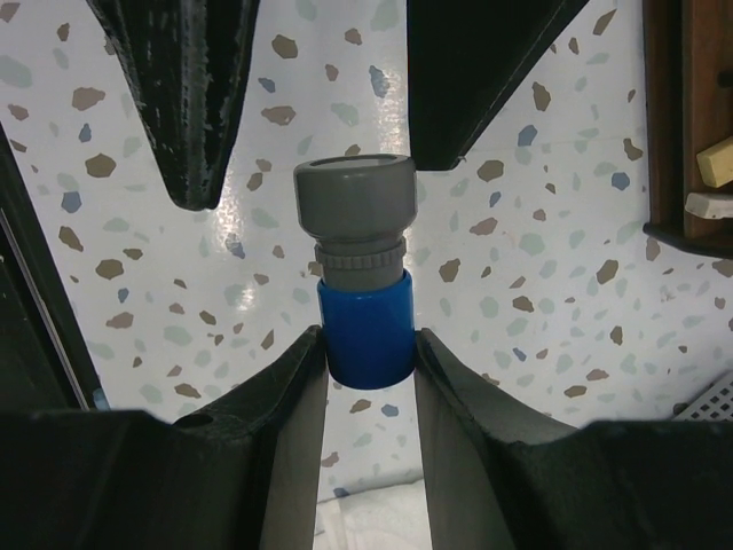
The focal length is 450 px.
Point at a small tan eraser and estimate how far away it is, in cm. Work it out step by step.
Position in the image: (716, 159)
Opposite edges: (714, 146), (714, 187)
Size in pixels = 187 - 146 = 41 px
Actual size ≈ 2.4 cm
Depth = focal length * actual size / size in pixels = 450 * 2.4 / 41 = 26.3 cm
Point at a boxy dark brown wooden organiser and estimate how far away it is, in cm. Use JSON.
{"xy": [688, 33], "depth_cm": 25.3}
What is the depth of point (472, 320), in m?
0.358
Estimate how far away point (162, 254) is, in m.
0.313
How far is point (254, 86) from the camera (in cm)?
27.9
